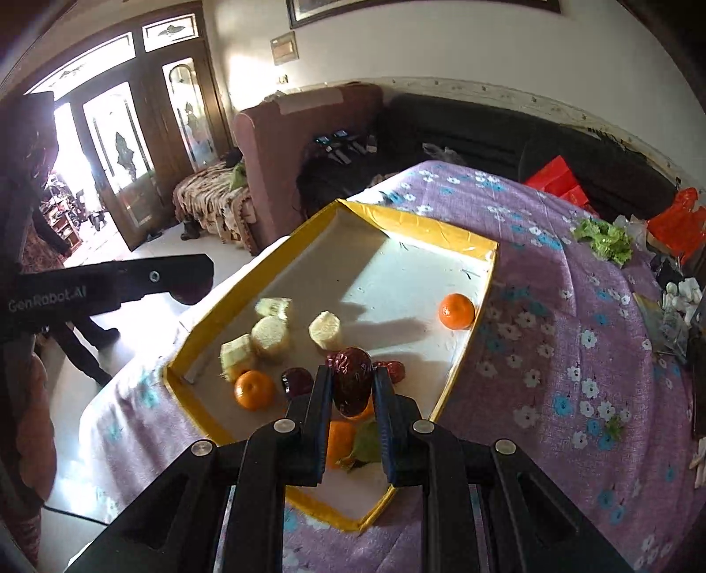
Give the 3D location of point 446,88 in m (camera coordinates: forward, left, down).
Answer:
(1.112, -0.556, -1.237)

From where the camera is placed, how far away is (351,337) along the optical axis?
0.26 metres

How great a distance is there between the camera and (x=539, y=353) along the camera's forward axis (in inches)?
8.65

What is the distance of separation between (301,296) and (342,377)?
196 millimetres

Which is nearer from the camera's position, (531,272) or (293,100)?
(531,272)

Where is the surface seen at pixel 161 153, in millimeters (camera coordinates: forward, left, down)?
(1958, 1922, -1552)

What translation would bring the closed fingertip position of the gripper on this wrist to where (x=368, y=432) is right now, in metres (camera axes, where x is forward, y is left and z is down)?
(0.044, -0.012, 0.052)

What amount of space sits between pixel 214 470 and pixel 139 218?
3.13 meters

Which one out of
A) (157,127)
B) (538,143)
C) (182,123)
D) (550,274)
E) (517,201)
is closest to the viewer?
(550,274)

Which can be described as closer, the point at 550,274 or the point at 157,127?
the point at 550,274

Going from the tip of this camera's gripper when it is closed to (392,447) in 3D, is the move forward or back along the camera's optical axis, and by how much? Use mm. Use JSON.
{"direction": "back", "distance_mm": 57}

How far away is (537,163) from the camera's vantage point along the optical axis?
88.6cm

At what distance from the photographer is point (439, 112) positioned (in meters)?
1.10

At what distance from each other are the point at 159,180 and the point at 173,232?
65.8cm

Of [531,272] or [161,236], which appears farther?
[161,236]

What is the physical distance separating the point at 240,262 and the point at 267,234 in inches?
12.45

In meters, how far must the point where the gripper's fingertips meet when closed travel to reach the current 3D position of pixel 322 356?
0.12

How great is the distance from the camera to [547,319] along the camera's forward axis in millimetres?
243

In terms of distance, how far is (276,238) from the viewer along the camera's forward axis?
4.609 ft

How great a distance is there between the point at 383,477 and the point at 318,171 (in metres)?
1.26

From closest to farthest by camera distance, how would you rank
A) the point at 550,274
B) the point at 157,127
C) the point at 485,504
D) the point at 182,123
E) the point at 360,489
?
the point at 485,504 < the point at 360,489 < the point at 550,274 < the point at 157,127 < the point at 182,123

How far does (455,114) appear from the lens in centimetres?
105.5

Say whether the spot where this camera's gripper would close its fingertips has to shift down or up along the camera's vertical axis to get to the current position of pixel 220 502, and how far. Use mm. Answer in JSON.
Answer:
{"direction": "down", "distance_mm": 19}

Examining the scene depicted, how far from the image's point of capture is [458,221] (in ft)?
1.25

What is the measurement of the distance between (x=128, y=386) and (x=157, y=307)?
5.319 ft

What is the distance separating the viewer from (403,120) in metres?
1.22

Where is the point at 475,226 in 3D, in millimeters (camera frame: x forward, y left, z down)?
(371, -192, -119)
